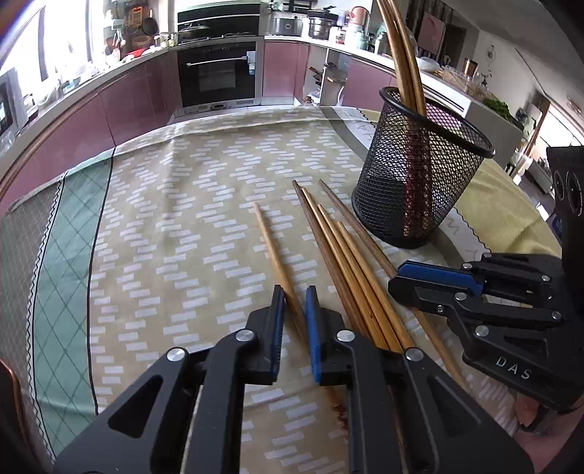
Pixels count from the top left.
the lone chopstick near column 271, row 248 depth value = 0.146 meters
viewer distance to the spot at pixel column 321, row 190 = 0.189 meters
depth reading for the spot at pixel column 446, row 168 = 0.104 meters
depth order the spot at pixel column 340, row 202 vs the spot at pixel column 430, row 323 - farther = the spot at pixel column 340, row 202
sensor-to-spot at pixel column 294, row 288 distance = 0.132 meters
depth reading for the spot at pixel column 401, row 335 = 0.111 meters
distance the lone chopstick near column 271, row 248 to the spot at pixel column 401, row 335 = 0.098 meters
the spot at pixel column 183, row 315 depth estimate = 0.113 meters
